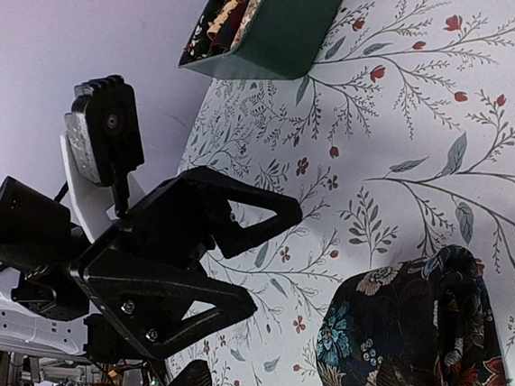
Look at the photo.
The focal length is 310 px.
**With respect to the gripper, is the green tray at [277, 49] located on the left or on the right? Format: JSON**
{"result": "left"}

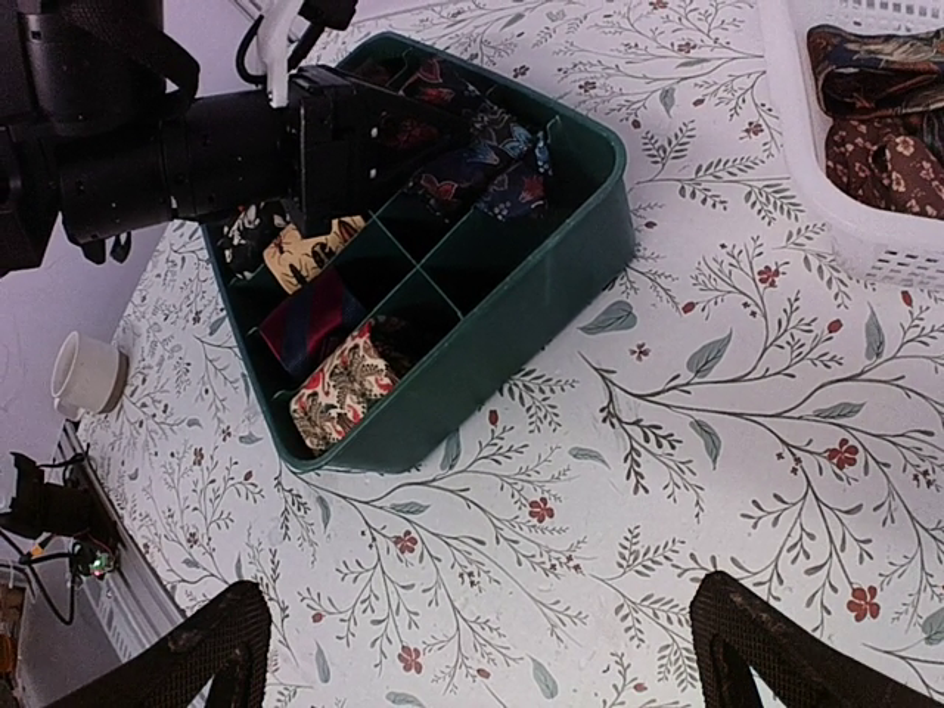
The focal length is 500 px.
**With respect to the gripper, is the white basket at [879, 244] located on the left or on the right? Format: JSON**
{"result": "right"}

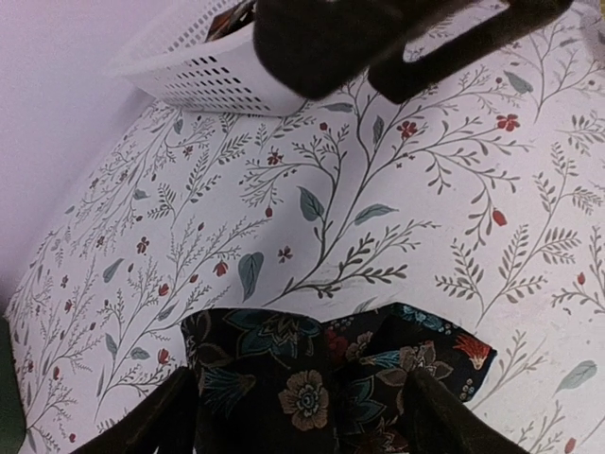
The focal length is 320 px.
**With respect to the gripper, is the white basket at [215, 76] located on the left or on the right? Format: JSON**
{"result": "left"}

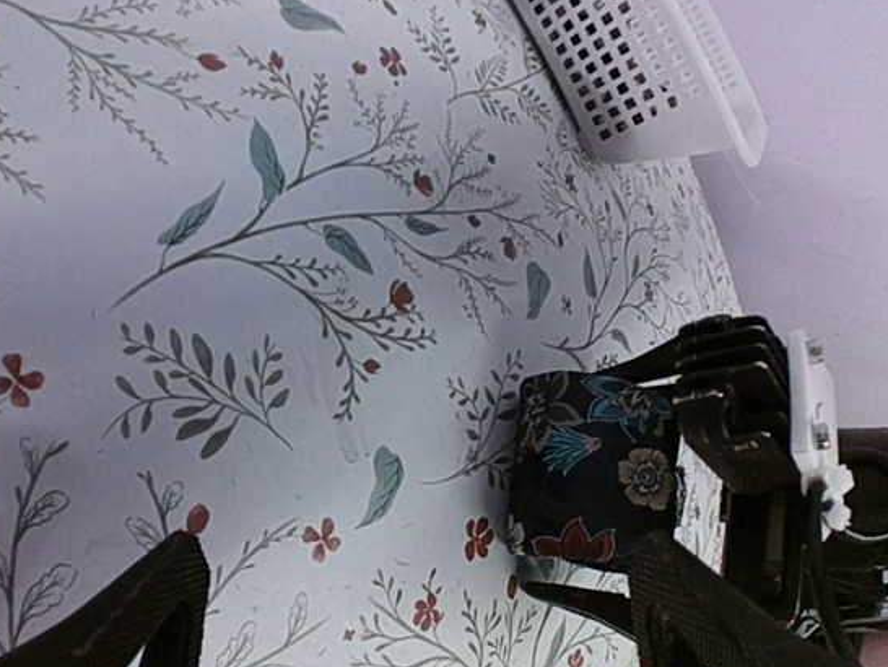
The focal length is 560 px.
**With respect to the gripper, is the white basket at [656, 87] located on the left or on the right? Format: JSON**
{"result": "right"}

